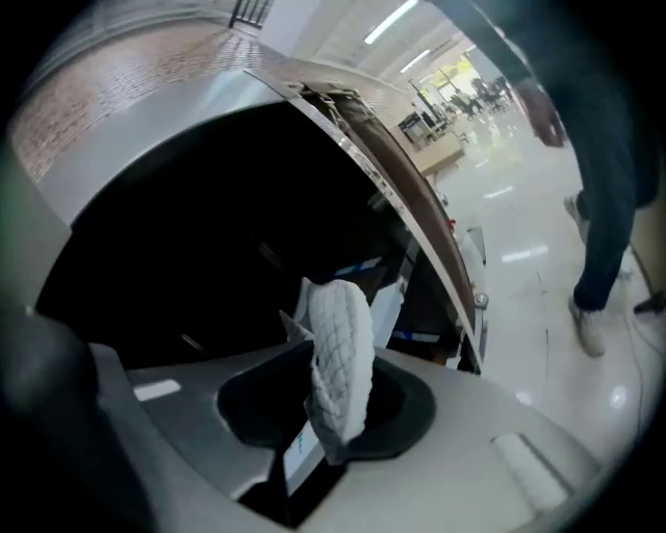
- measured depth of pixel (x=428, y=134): 76.9 inches
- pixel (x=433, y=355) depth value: 12.9 inches
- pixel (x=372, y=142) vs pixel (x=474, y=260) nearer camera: pixel (x=372, y=142)
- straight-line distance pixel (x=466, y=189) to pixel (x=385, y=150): 74.2 inches
